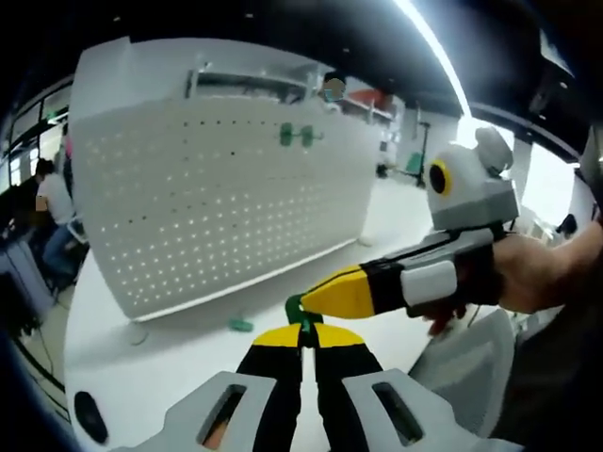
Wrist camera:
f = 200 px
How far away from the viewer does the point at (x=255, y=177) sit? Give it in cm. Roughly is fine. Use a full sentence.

Seen from the camera, the point at (x=255, y=177) lies at a depth of 34 cm.

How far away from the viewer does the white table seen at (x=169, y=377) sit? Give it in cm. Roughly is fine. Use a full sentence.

Seen from the camera, the white table seen at (x=169, y=377) lies at a depth of 20 cm.

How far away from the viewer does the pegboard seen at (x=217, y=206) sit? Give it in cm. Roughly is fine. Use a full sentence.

Seen from the camera, the pegboard seen at (x=217, y=206) lies at a depth of 31 cm.

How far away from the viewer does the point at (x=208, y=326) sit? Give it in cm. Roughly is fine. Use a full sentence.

Seen from the camera, the point at (x=208, y=326) lies at a depth of 31 cm.

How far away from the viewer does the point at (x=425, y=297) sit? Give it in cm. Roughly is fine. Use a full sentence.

Seen from the camera, the point at (x=425, y=297) lies at a depth of 9 cm.

